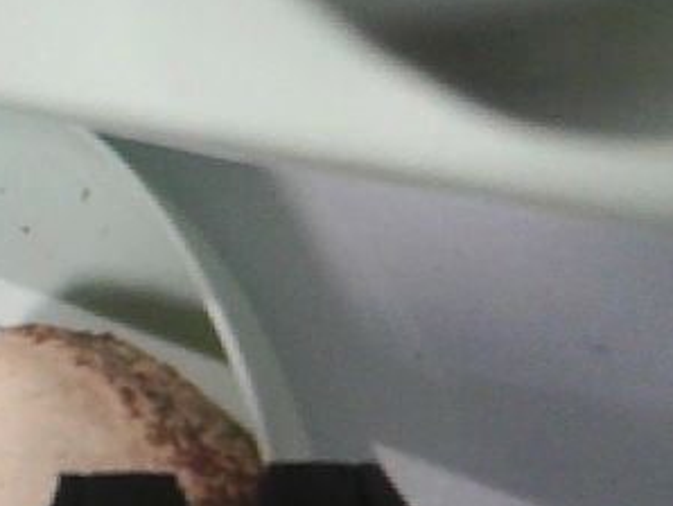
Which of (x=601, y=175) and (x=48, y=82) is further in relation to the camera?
(x=48, y=82)

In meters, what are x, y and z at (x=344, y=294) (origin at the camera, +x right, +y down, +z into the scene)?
(0.001, 0.006, 0.154)

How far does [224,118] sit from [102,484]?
0.133 ft

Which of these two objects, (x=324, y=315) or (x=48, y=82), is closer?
(x=48, y=82)

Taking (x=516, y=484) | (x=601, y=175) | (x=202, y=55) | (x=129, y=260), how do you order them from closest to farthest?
(x=601, y=175) < (x=202, y=55) < (x=516, y=484) < (x=129, y=260)

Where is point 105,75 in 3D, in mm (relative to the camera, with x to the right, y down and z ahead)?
(-22, -17, 103)

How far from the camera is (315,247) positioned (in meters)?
0.157

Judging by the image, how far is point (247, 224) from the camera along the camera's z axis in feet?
0.540

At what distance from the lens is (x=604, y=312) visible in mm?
134

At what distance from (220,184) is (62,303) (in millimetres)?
39

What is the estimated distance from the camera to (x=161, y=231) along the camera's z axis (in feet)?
0.538

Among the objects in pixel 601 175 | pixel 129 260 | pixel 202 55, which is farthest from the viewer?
pixel 129 260

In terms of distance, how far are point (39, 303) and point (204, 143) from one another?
99 millimetres

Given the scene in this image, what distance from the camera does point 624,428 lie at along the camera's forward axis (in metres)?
0.132

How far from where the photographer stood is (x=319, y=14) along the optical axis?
8.8 centimetres

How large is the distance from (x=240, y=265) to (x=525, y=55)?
0.088m

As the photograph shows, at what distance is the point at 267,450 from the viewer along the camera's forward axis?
0.132 meters

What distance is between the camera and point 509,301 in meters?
0.141

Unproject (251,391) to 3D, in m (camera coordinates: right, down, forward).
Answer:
(-0.011, 0.017, 0.138)

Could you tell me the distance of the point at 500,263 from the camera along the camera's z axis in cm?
14.2

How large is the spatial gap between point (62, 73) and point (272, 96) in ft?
0.092

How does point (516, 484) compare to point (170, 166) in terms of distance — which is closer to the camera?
point (516, 484)
